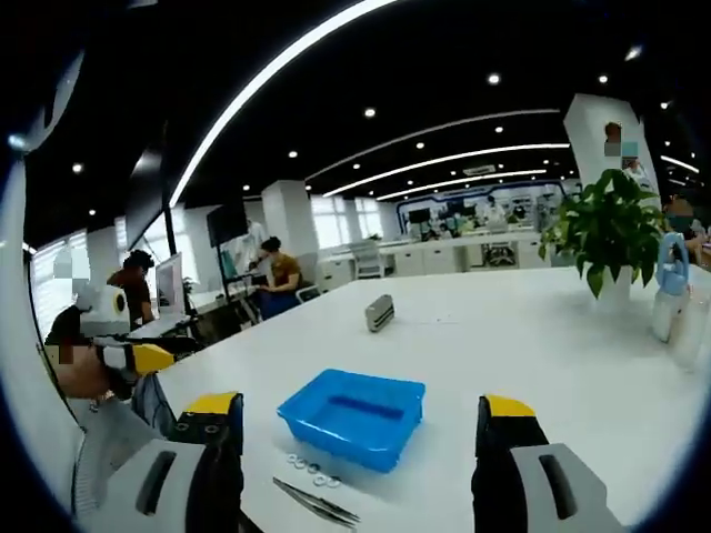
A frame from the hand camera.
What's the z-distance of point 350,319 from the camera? 74.1 cm.
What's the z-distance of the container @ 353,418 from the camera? 29.6 cm.
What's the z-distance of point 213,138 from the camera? 165.5 cm.
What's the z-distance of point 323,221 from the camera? 517.9 cm.
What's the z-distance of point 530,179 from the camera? 407.5 cm.
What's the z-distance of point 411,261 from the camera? 277.8 cm.
